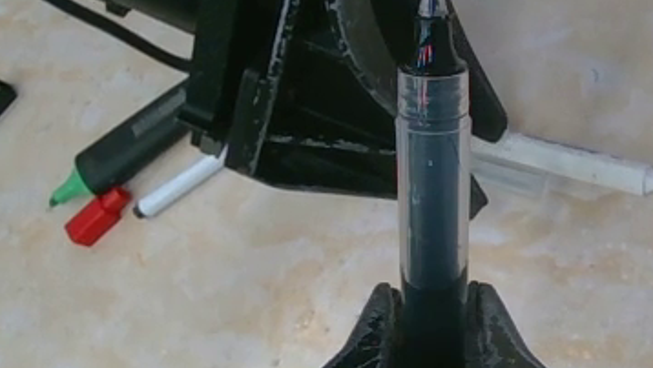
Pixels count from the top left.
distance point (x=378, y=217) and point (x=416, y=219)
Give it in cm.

Approximately 24 cm.

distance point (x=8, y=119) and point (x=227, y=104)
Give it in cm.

Approximately 28 cm.

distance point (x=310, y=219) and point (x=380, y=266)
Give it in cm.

Approximately 4 cm.

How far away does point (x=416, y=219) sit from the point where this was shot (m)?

Point (x=416, y=219) sits about 0.11 m away.

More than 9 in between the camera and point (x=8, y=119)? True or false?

true

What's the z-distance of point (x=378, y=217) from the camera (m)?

The camera is 0.35 m from point (x=378, y=217).

